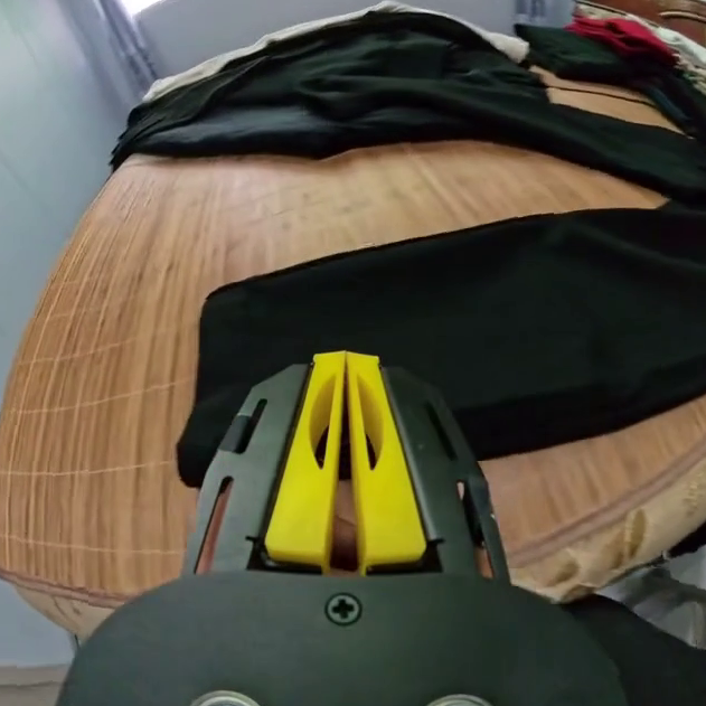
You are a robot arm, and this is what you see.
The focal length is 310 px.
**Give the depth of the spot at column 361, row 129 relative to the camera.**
about 20.3 inches

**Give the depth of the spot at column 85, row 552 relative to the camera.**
about 8.8 inches

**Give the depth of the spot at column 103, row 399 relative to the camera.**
about 12.8 inches

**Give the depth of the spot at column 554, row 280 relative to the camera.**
about 11.5 inches

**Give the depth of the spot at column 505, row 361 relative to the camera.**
about 10.2 inches

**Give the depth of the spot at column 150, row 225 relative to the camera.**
about 20.9 inches

